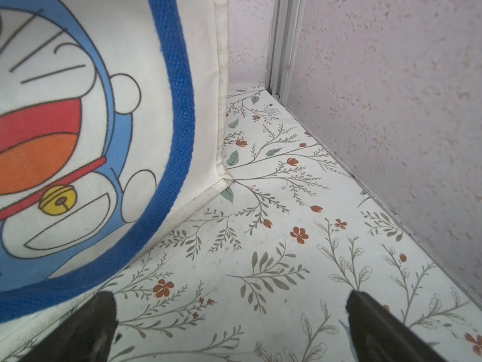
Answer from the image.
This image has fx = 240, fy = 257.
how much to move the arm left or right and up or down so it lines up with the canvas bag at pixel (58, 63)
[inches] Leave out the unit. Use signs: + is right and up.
[-3.5, 3.0]
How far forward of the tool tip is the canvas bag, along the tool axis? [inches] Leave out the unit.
2.7
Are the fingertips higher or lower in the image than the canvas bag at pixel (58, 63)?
lower
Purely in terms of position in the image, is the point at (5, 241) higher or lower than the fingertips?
higher
